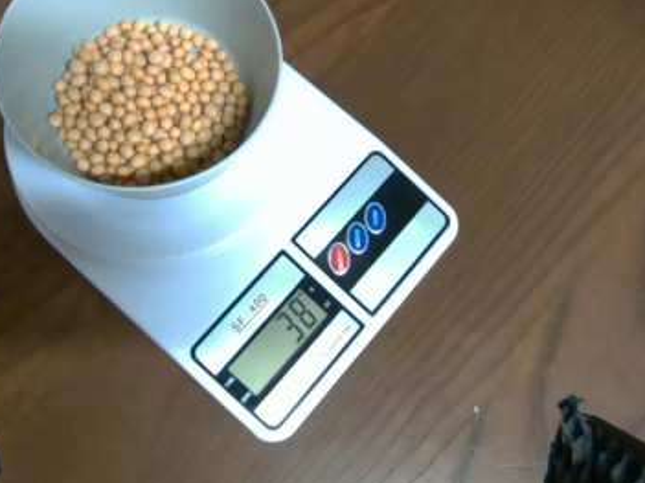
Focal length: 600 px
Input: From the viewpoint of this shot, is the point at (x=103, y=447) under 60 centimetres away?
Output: Yes
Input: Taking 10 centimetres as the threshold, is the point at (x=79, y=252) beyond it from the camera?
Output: Yes
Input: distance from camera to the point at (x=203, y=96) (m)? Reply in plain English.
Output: The distance between the lens and the point at (x=203, y=96) is 0.281 metres.
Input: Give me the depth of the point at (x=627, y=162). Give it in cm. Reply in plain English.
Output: Measured from the camera, the point at (x=627, y=162) is 36.1 centimetres away.
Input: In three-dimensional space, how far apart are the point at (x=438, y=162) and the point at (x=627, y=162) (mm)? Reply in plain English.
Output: A string stretched from the point at (x=438, y=162) to the point at (x=627, y=162) would measure 114 millimetres.
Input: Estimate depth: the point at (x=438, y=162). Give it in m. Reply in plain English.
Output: The camera is separated from the point at (x=438, y=162) by 0.343 metres.
